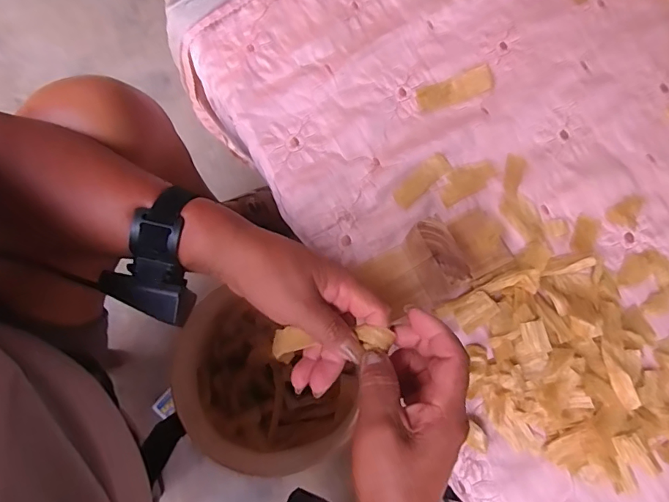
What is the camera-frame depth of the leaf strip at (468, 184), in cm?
51.5
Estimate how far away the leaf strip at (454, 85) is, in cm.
53.6
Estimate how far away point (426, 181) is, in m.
0.52
